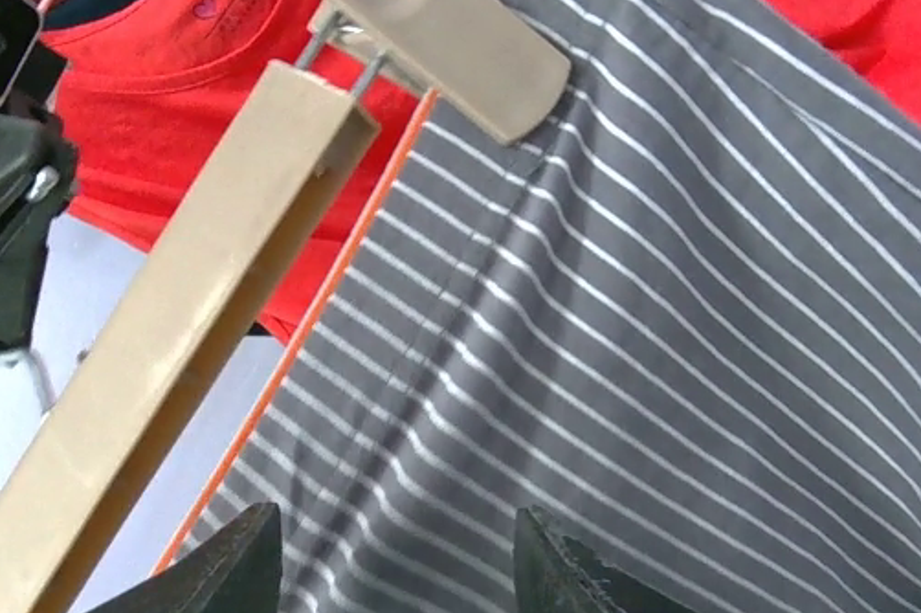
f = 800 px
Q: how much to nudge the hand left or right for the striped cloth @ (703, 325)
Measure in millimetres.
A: 64mm to the right
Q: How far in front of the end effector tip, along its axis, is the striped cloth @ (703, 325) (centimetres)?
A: About 4.0cm
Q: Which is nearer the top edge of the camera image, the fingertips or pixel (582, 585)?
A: The fingertips
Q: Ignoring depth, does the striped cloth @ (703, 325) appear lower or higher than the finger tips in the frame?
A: Higher
